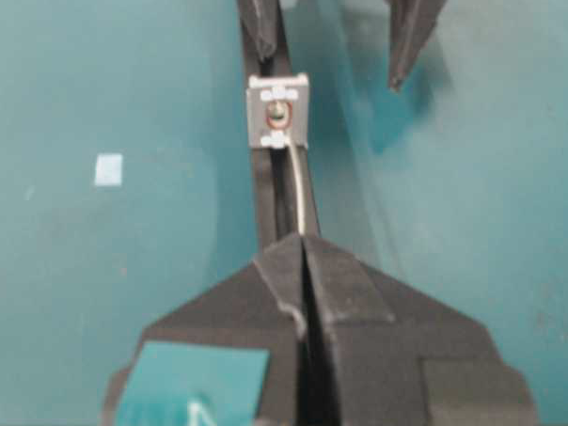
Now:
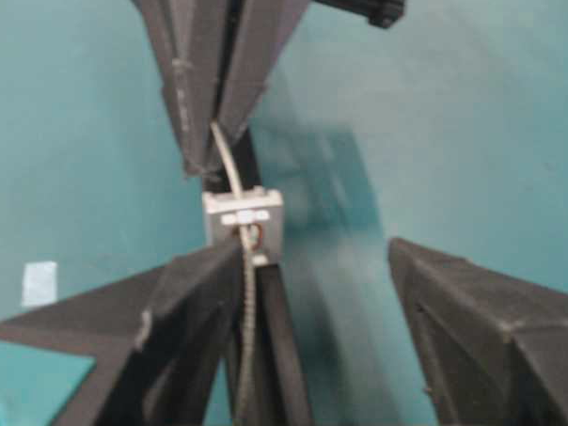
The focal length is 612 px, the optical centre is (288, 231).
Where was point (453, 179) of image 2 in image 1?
[457, 114]
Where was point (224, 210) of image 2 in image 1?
[262, 86]
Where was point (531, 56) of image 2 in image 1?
[536, 24]
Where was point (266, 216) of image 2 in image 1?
[295, 96]
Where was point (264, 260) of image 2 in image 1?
[292, 141]
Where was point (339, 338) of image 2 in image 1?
[350, 224]
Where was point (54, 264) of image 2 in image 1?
[120, 156]
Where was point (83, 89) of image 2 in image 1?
[145, 33]
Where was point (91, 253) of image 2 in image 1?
[150, 153]
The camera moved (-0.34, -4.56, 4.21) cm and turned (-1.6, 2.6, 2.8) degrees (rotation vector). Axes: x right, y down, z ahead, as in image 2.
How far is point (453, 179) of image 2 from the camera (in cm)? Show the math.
Same point in image 1: (457, 114)
Lens distortion: small
With the camera's turn undone = (457, 114) rotated by (1.6, -2.6, -2.8) degrees = (422, 90)
Shift in y = 90 - 179 = -89 px
Pixels from centre = 90 - 231 = -141 px
Depth = (focal length × move down - pixels from centre × move ahead) / shift = (612 × (-4.56) - (-141) × 4.21) / (-89) = (-2790.72 - (-593.61)) / (-89) = -2197.11 / (-89) = 24.7 cm
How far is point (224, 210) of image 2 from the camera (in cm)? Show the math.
Same point in image 1: (262, 86)
Lens distortion: small
With the camera's turn undone = (262, 86) rotated by (1.6, -2.6, -2.8) degrees = (226, 69)
Shift in y = 69 - 210 = -141 px
Pixels from centre = 69 - 231 = -162 px
Depth = (focal length × move down - pixels from centre × move ahead) / shift = (612 × (-4.56) - (-162) × 4.21) / (-141) = (-2790.72 - (-682.02)) / (-141) = -2108.7 / (-141) = 15.0 cm
